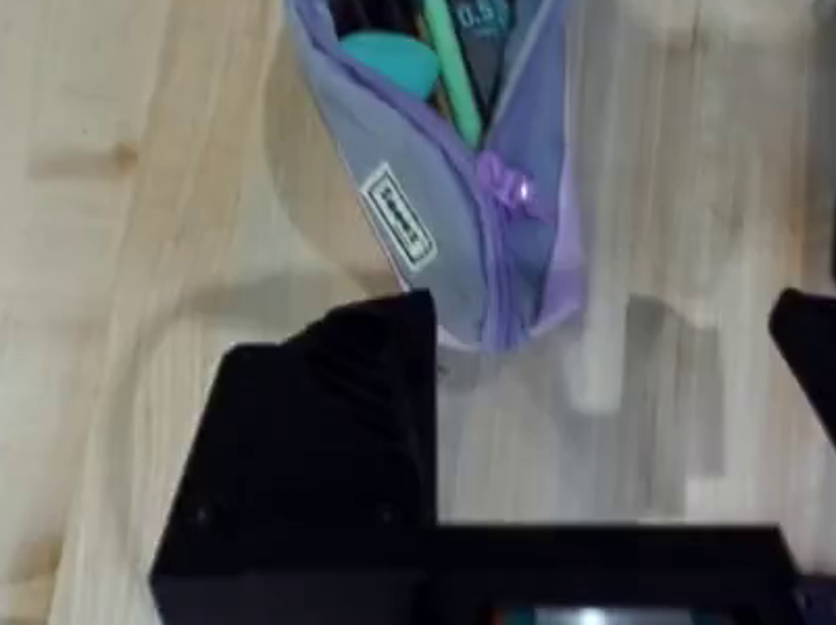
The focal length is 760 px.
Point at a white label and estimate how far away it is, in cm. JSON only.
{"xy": [384, 196], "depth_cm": 28.7}
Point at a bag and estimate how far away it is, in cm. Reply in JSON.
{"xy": [472, 209], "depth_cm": 25.2}
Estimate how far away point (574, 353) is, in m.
0.335
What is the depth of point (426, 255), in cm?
28.2
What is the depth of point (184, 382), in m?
0.321
